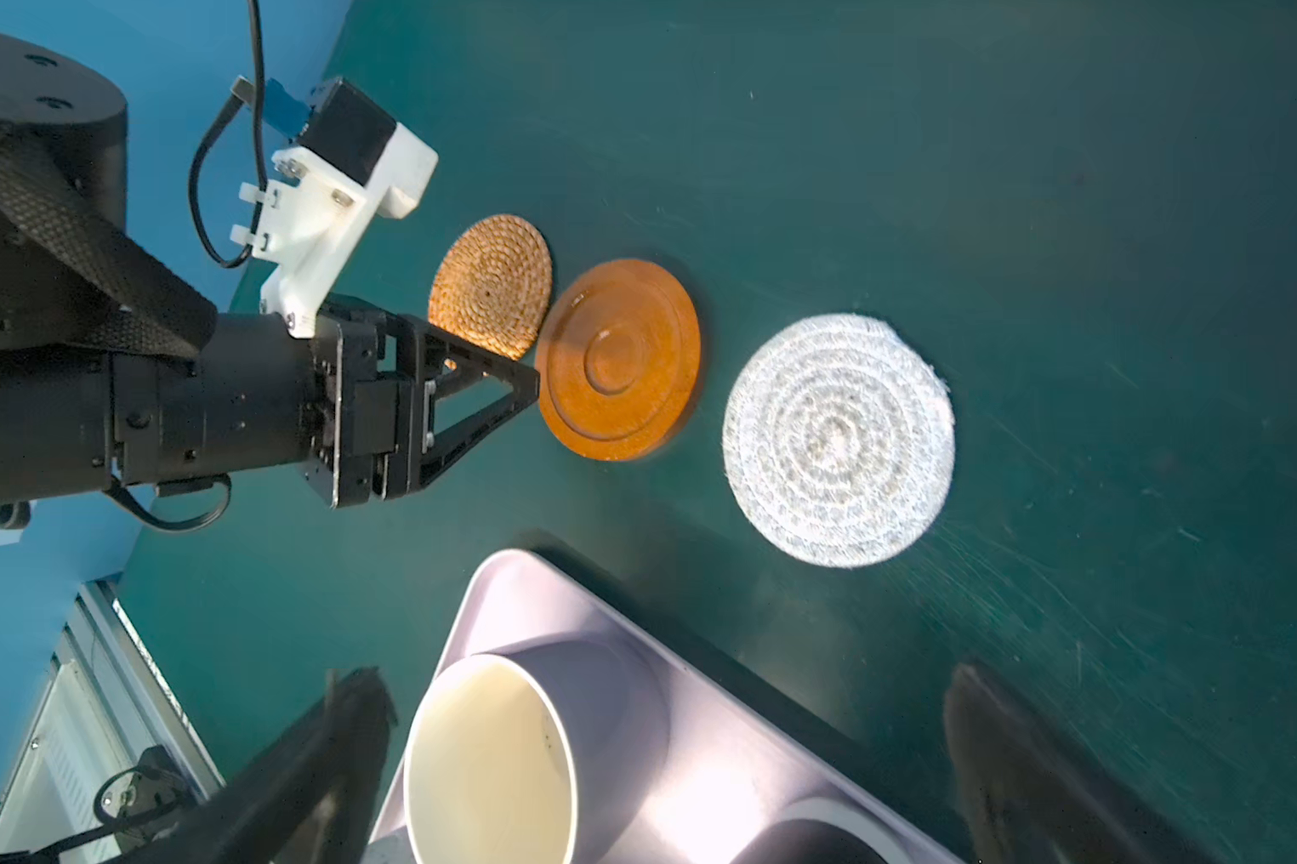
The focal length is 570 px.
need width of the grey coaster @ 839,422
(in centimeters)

11 centimeters

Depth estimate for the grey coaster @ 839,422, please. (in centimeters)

27 centimeters

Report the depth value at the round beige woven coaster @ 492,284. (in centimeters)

39 centimeters

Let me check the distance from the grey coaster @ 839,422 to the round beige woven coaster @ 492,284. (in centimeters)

24 centimeters

